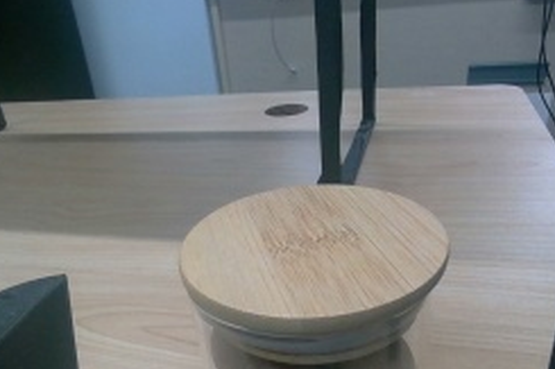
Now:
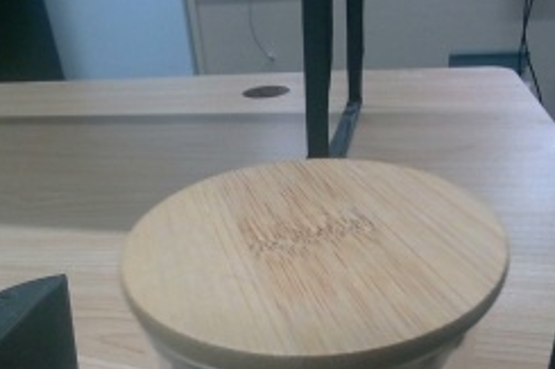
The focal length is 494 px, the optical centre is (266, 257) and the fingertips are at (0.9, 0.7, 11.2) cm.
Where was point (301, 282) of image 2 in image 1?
[303, 273]
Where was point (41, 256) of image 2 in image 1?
[90, 260]
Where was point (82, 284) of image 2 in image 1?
[125, 283]
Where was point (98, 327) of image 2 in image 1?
[141, 319]
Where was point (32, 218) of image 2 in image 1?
[79, 227]
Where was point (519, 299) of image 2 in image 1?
[505, 299]
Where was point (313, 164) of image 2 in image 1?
[318, 188]
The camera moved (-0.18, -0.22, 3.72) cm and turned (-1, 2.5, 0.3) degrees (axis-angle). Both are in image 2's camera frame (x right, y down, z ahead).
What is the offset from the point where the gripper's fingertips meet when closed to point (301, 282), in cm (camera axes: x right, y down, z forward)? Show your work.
In image 1: (303, 273)
Lens distortion: small
With the camera's turn undone = (303, 273) rotated by (1, -2.5, -0.3) degrees = (281, 264)
Disparity in x = 281 − 301 = -20 px
Pixels from centre = 281 − 266 = 15 px
Depth = (focal length × move right − pixels from centre × move ahead) ÷ disparity = (494 × (-0.18) − 15 × 3.72) ÷ (-20) = (-88.92 − 55.8) ÷ (-20) = -144.72 ÷ (-20) = 7.2 cm
Right of the camera = (x − centre x) × depth ÷ focal length = (301 − 266) × 7.2 ÷ 494 = 0.5 cm
Down from the camera = (y − centre y) × depth ÷ focal length = (282 − 257) × 7.2 ÷ 494 = 0.4 cm
From the fingertips = (right, down, depth) − fingertips = (0.5, 0.4, 7.2) − (0.9, 0.7, 11.2) = (-0.4, -0.3, -4.0) cm
If I closed now, would that point be between the fingertips? maybe
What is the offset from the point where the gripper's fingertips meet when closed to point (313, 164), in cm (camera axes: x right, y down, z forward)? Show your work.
In image 1: (318, 188)
Lens distortion: small
With the camera's turn undone = (318, 188) rotated by (1, -2.5, -0.3) degrees = (296, 179)
Disparity in x = 296 − 313 = -17 px
Pixels from centre = 296 − 266 = 30 px
Depth = (focal length × move right − pixels from centre × move ahead) ÷ disparity = (494 × (-0.18) − 30 × 3.72) ÷ (-17) = (-88.92 − 111.6) ÷ (-17) = -200.52 ÷ (-17) = 11.8 cm
Right of the camera = (x − centre x) × depth ÷ focal length = (313 − 266) × 11.8 ÷ 494 = 1.1 cm
Down from the camera = (y − centre y) × depth ÷ focal length = (164 − 257) × 11.8 ÷ 494 = -2.2 cm
From the fingertips = (right, down, depth) − fingertips = (1.1, -2.2, 11.8) − (0.9, 0.7, 11.2) = (0.2, -2.9, 0.6) cm
If I closed now, would that point be between the fingertips? no
